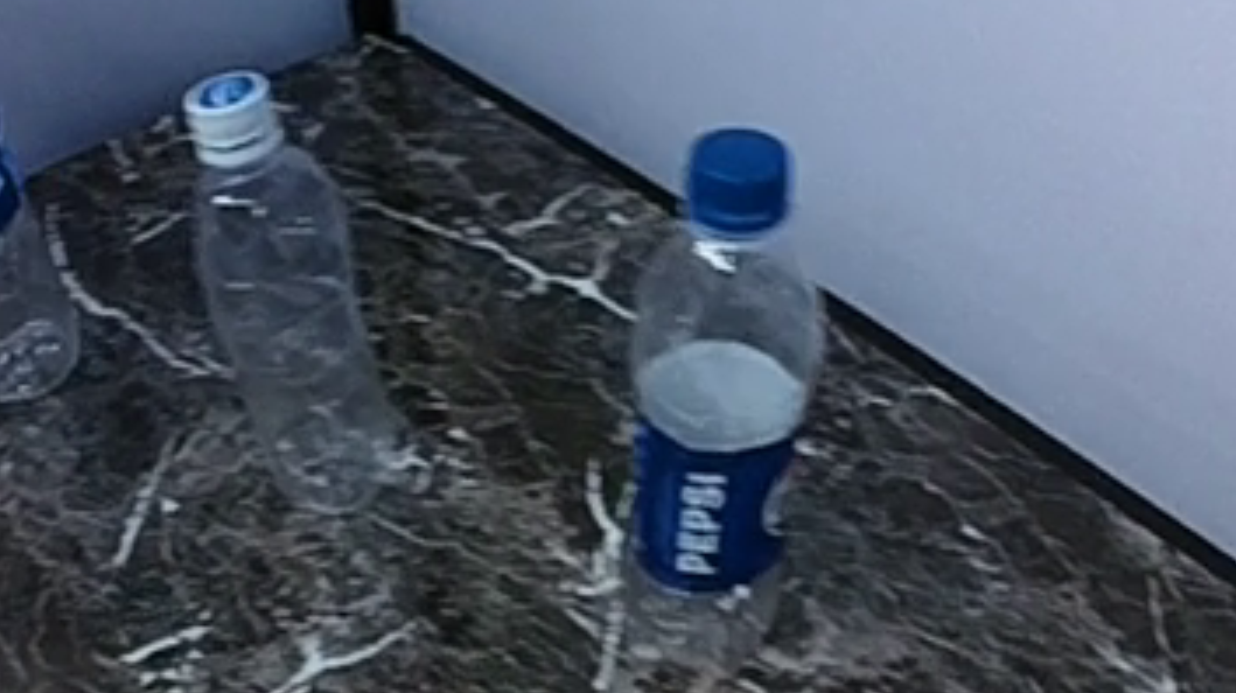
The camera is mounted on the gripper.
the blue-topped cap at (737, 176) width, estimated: 2.9 cm
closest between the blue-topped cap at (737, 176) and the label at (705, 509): the blue-topped cap
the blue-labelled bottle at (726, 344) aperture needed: 5.5 cm
